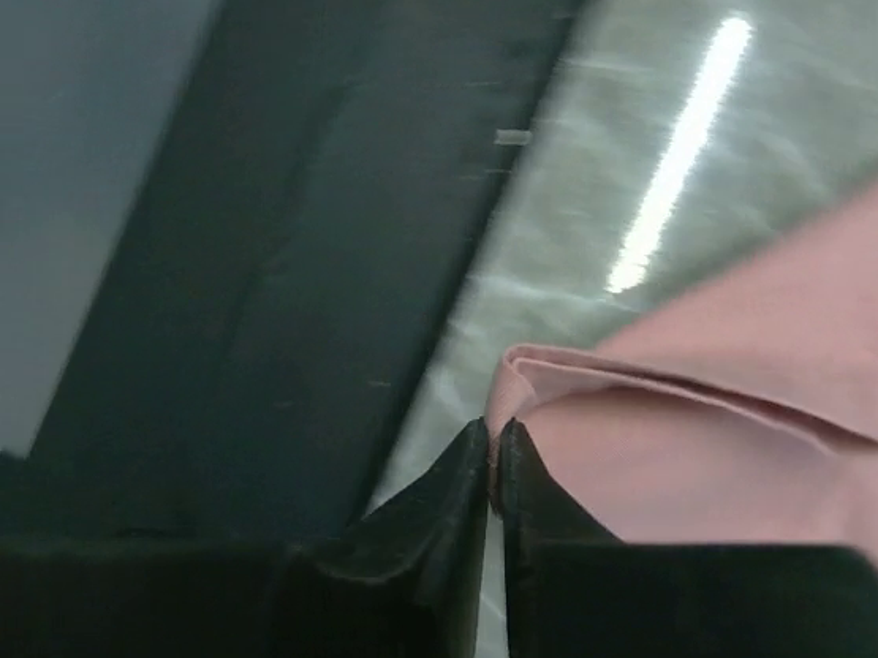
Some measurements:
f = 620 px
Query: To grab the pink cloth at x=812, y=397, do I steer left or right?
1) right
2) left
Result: 1
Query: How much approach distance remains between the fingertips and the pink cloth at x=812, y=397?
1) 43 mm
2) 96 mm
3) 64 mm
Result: 3
